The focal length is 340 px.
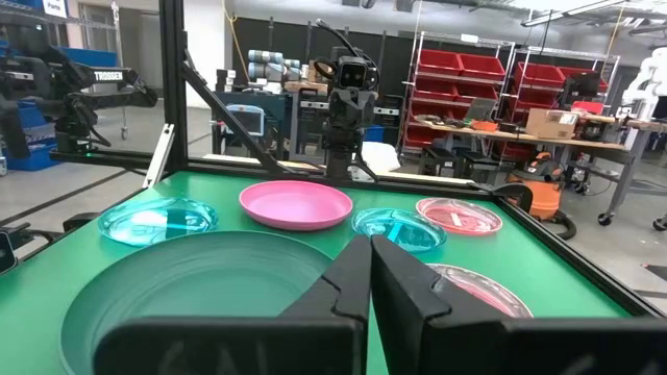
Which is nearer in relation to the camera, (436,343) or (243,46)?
(436,343)

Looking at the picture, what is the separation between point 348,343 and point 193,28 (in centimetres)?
514.0

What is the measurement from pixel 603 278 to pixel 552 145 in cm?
377.6

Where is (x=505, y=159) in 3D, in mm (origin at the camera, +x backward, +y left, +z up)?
(-3765, -1855, 348)

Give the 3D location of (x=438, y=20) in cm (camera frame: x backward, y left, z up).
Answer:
(-482.3, -141.6, 243.6)

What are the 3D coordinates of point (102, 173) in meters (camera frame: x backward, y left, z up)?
(-3.267, 2.286, 0.172)

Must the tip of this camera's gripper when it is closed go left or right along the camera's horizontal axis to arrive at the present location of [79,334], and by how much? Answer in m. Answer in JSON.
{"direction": "left", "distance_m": 0.208}

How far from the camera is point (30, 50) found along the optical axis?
602 millimetres

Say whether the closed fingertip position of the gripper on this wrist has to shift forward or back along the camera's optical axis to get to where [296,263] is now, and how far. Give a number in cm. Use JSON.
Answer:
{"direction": "forward", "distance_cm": 28.3}

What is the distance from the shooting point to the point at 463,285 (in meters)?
0.410

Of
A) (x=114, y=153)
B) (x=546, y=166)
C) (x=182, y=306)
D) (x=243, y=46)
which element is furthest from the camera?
(x=243, y=46)

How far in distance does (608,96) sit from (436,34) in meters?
2.713

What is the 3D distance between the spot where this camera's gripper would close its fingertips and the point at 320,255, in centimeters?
28.7

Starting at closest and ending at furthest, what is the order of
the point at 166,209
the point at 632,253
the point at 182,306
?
the point at 182,306 < the point at 166,209 < the point at 632,253

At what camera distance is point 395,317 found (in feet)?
0.257

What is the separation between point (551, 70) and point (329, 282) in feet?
20.609

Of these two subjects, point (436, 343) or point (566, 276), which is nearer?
point (436, 343)

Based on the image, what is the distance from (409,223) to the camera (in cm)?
58.2

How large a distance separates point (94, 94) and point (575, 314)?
38.92 inches

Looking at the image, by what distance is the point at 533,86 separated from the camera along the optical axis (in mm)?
5230

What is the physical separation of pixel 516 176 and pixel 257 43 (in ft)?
10.945

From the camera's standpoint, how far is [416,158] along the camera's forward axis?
5.093 meters

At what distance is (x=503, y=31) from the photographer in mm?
4956

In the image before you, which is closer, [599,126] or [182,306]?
[182,306]

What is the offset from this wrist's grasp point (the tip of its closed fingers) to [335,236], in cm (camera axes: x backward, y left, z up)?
(-40.9, 1.6, -5.1)

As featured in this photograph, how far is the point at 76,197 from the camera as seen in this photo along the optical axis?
2.681m

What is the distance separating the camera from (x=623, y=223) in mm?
3650
